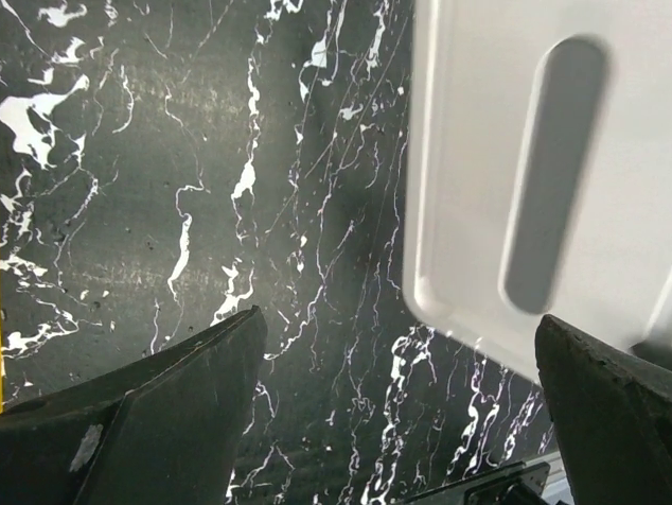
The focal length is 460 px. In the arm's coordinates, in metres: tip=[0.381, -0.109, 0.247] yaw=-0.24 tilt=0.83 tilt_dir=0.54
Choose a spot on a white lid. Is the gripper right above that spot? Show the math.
White lid: pixel (629, 124)
Where the gripper would land: (199, 199)
Error right in the image ≈ 0.148 m
Error up in the image ≈ 0.056 m
Image right, in the arm's axes = (cos(yaw), sin(yaw)) = (cos(-0.24), sin(-0.24)) = (0.971, -0.238)
Image up, in the arm's axes = (-sin(yaw), cos(yaw)) = (0.238, 0.971)
Move = error right * image right + error up * image up = 0.148 * (0.971, -0.238) + 0.056 * (0.238, 0.971) = (0.157, 0.019) m
Goal = tip + move = (0.381, -0.109) + (0.157, 0.019) = (0.538, -0.090) m
Length of the move = sqrt(0.157^2 + 0.019^2) = 0.158 m
Lined up (within 0.02 m)? 0.158 >= 0.02, so no
